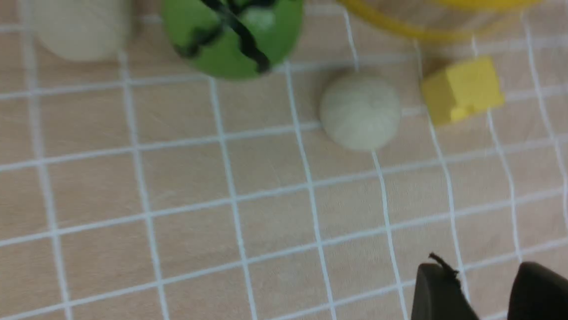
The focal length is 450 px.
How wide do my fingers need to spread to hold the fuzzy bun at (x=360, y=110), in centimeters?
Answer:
about 5.0cm
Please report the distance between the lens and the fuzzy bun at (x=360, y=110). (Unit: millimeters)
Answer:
about 263mm
